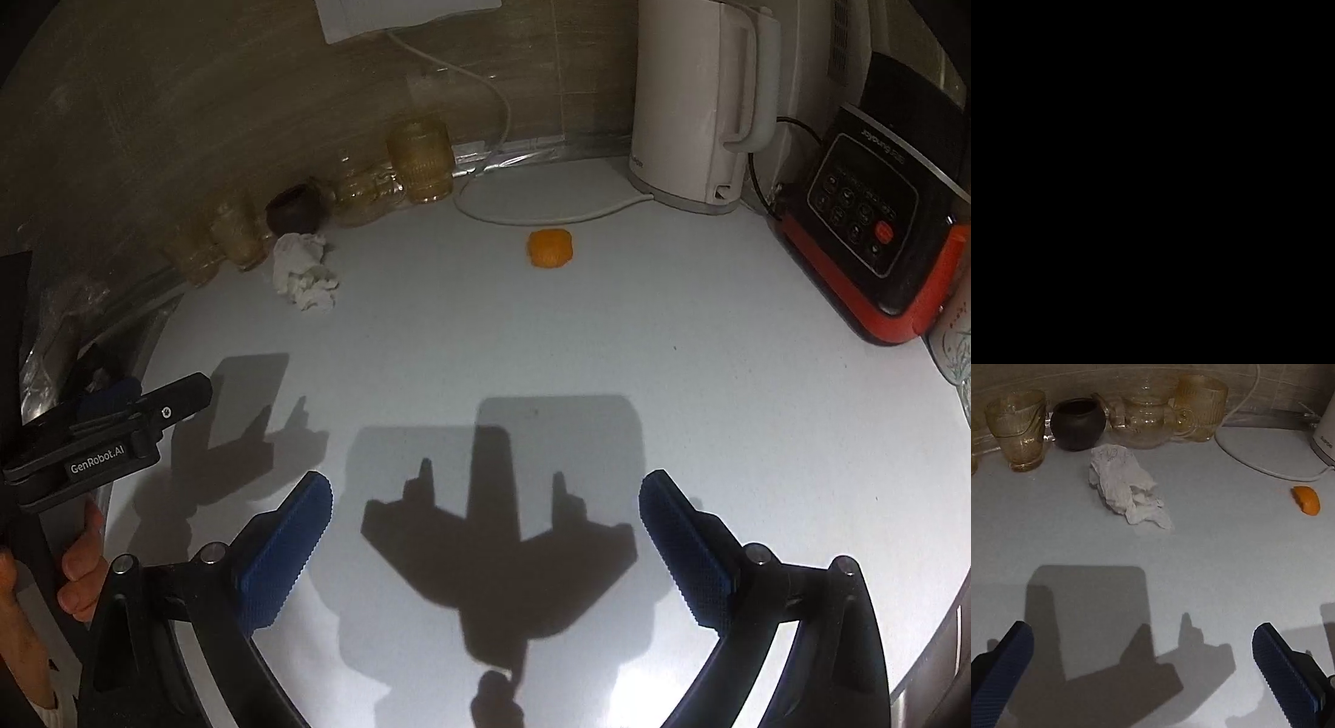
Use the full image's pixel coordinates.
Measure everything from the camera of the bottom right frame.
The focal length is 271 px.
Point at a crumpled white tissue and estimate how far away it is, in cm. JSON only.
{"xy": [1129, 491], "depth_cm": 24.0}
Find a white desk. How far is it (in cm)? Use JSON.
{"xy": [1213, 566], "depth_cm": 23.9}
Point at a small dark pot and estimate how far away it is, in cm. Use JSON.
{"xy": [1077, 424], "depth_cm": 29.6}
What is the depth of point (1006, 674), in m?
0.080
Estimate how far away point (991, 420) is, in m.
0.243
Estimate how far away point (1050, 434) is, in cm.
33.1
